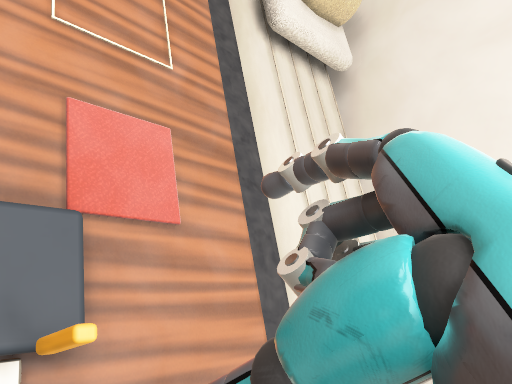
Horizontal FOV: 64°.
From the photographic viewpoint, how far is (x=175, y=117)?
1.376ft

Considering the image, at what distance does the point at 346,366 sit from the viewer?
57 millimetres

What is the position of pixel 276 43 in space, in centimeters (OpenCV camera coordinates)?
(7.5, -54.6, 151.5)

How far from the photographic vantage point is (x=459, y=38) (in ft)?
4.868

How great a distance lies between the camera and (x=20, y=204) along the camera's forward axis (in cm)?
25.8

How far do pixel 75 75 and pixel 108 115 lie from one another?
4.3 cm

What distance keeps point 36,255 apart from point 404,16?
174.5 cm

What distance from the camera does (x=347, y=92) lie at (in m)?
1.790

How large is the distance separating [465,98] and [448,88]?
7.6 cm

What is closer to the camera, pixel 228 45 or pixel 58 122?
pixel 58 122

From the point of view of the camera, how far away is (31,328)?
235 millimetres

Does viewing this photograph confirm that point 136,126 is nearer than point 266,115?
Yes

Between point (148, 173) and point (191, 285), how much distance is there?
104 mm

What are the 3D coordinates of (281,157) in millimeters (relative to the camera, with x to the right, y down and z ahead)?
(77, -104, 1245)

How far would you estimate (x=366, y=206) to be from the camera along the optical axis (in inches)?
4.02

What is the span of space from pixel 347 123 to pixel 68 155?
1570mm

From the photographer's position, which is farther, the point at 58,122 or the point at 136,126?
the point at 136,126

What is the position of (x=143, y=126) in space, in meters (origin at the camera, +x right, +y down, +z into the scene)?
(-0.103, -0.060, 0.379)

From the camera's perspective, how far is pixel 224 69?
1.135m

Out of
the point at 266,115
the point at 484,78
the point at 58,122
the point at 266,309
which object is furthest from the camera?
the point at 484,78

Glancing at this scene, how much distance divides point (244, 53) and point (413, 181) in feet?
4.528

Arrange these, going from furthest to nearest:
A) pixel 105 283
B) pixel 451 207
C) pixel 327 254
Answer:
pixel 105 283 > pixel 327 254 > pixel 451 207

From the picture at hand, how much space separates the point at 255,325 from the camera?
1.270ft
